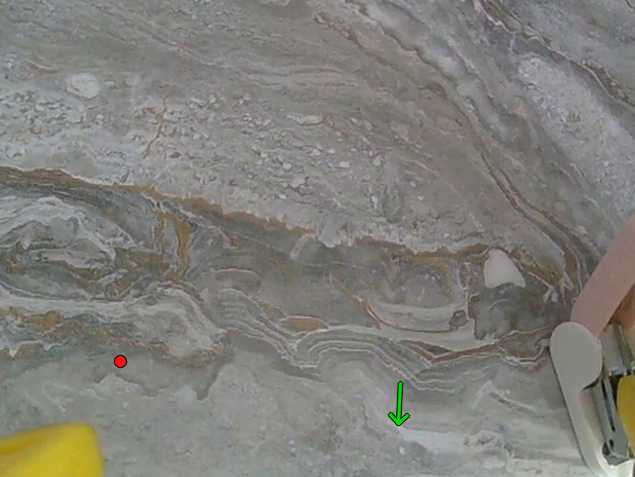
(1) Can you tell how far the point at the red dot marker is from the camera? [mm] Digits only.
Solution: 172
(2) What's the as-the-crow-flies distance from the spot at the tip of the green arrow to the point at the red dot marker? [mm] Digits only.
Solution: 97
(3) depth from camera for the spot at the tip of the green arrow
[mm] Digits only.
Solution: 193
